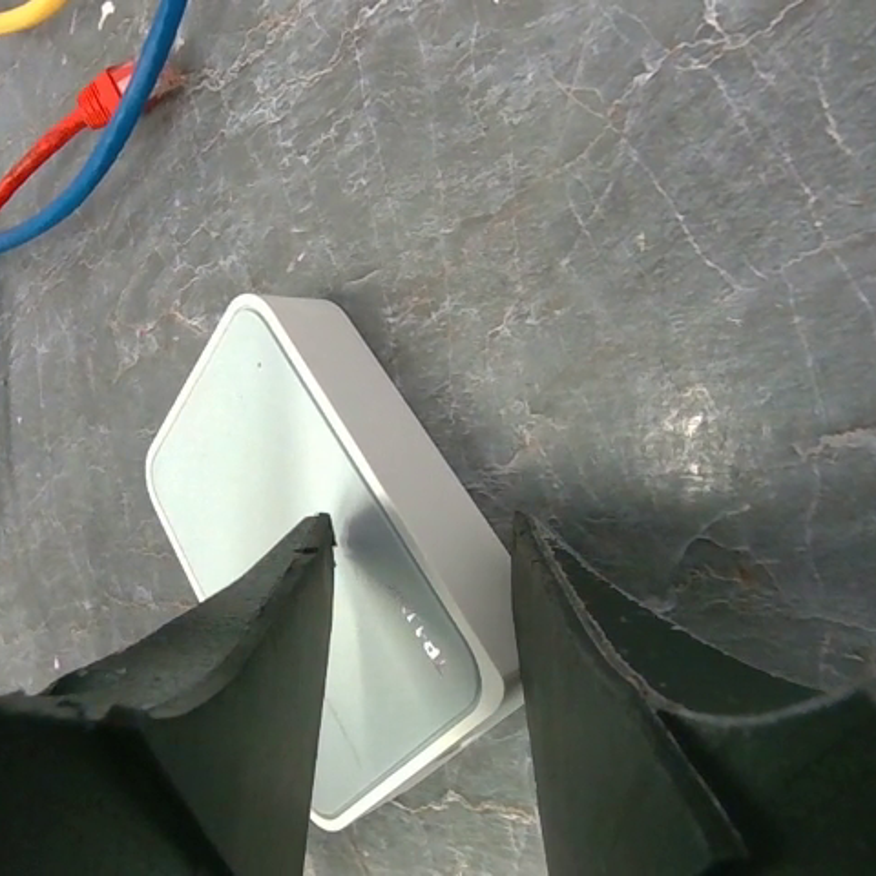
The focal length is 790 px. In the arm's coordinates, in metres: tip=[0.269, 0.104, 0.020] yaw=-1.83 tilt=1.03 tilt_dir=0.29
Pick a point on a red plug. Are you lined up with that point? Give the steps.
Red plug: at (101, 95)
Spot straight below the gripper: (422, 531)
Offset right in the image ~ -0.126 m
Offset up in the image ~ 0.113 m
Image right, in the arm's axes = (cos(yaw), sin(yaw)) = (cos(-1.83), sin(-1.83)) = (-0.256, -0.967)
Image up, in the arm's axes = (-sin(yaw), cos(yaw)) = (0.967, -0.256)
Move = offset right * image right + offset up * image up = -0.126 * (-0.256, -0.967) + 0.113 * (0.967, -0.256) = (0.142, 0.093) m
Goal = tip + move = (0.269, 0.104) + (0.142, 0.093) = (0.411, 0.197) m
Distance to move = sqrt(0.142**2 + 0.093**2) = 0.170 m
Lined up (within 0.02 m)? 0.170 >= 0.02, so no
